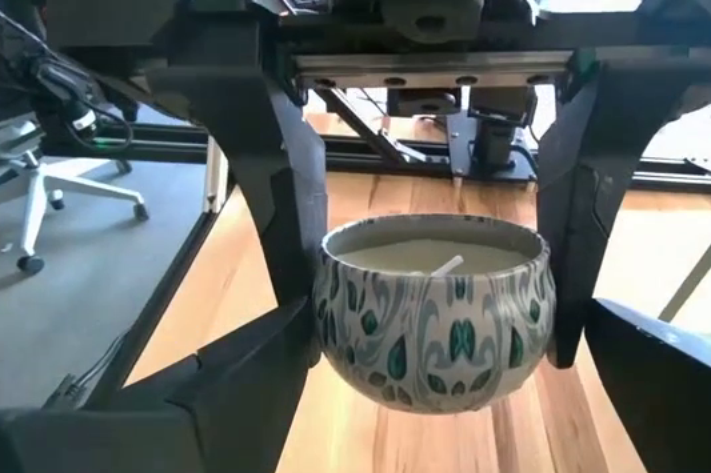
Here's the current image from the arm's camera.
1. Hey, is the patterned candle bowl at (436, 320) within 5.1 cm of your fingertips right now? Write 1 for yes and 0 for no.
1
